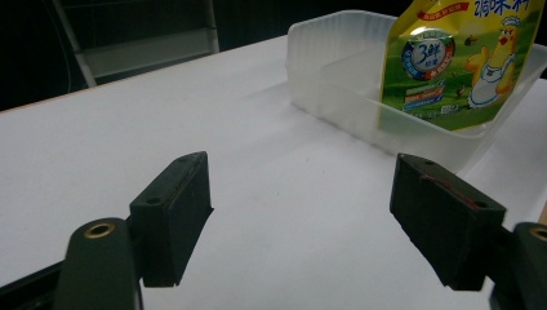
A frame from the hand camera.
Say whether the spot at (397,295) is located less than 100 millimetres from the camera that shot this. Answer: no
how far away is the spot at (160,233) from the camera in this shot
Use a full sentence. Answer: From the viewpoint of this photo, the spot at (160,233) is 68 millimetres away.
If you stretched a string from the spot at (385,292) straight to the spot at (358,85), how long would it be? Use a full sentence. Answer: From the spot at (385,292) to the spot at (358,85) it is 268 millimetres.
